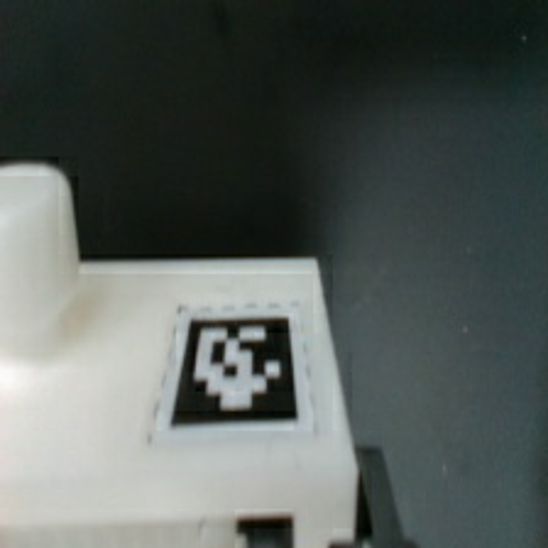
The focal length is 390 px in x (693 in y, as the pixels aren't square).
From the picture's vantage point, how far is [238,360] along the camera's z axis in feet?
0.227

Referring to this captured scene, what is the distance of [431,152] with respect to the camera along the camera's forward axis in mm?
100

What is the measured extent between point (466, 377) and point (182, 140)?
0.089 metres

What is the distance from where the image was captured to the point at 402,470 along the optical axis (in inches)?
4.79

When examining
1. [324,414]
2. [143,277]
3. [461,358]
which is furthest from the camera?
[461,358]

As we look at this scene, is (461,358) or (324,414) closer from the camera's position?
(324,414)

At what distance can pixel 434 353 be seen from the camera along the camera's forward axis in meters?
0.113

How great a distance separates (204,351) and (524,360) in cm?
9.6

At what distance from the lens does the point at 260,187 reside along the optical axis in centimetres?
10.1

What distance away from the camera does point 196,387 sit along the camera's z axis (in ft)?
0.213

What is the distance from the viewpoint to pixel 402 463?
121 mm

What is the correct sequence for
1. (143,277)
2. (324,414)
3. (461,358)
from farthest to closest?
(461,358), (143,277), (324,414)

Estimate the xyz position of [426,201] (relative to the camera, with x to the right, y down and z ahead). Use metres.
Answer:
(0.039, -0.010, 0.102)

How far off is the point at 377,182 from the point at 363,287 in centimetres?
1.7

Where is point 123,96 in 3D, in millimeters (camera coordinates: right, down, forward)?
(-38, -24, 95)

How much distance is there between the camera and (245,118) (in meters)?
0.097

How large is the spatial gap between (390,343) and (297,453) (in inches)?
2.48

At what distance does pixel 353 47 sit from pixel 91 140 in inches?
2.61

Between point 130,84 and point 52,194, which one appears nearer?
point 52,194

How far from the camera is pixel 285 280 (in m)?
0.088

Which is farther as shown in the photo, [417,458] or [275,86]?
[417,458]

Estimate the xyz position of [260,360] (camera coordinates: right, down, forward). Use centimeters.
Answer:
(-0.3, 0.9, 6.9)
